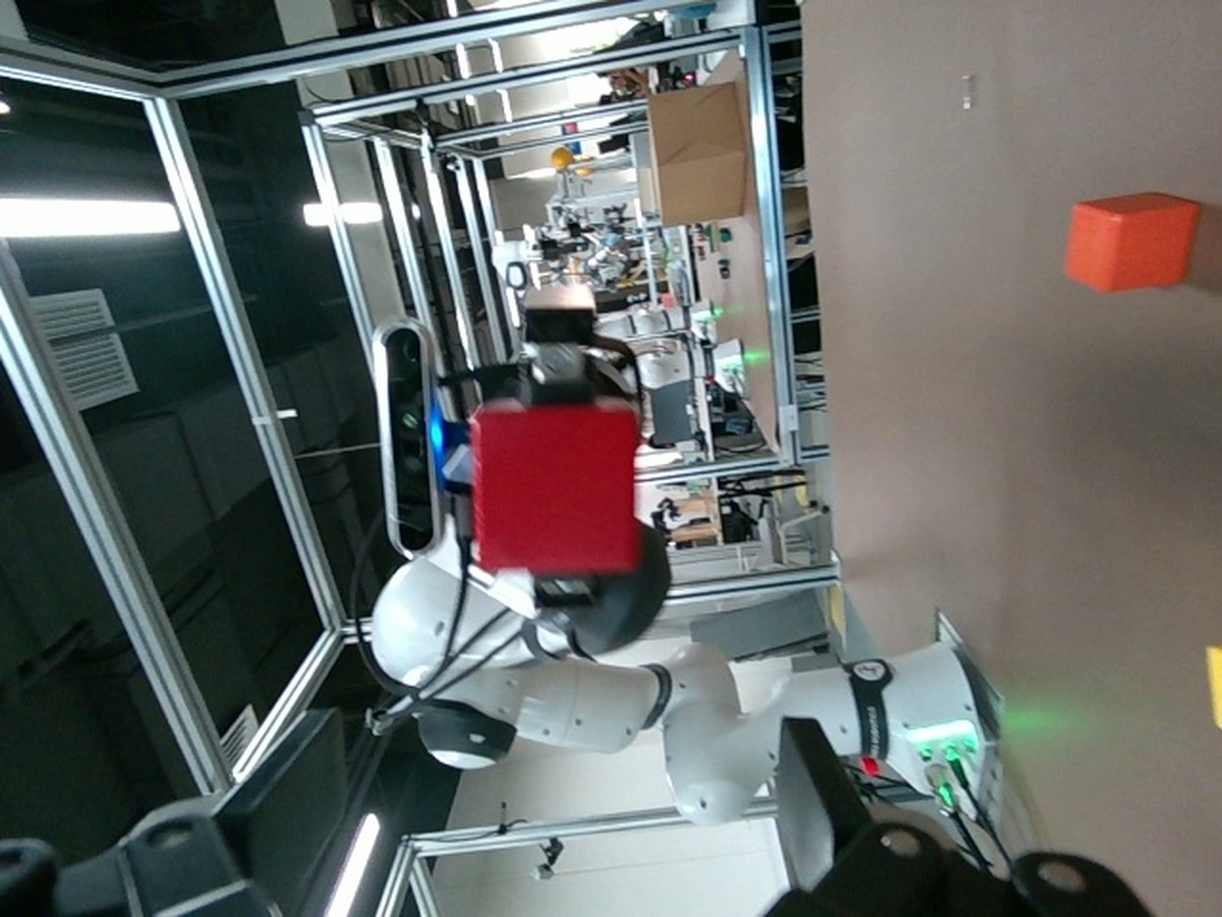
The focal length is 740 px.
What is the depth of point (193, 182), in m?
1.353
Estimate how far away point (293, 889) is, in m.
0.125
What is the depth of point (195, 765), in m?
1.170
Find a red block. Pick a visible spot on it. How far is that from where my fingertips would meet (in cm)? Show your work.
Where the fingertips would meet: pixel (567, 730), depth ≈ 16.4 cm
Red block: pixel (554, 467), depth ≈ 28.8 cm
Forward = object depth - fingertip depth = 28.8 - 16.4 = 12.4 cm
Right of the fingertips ≈ -1.3 cm
Down from the fingertips ≈ -5.8 cm
Distance = sqrt(forward^2 + right^2 + down^2) = sqrt(12.4^2 + (-1.3)^2 + (-5.8)^2) = 13.8 cm
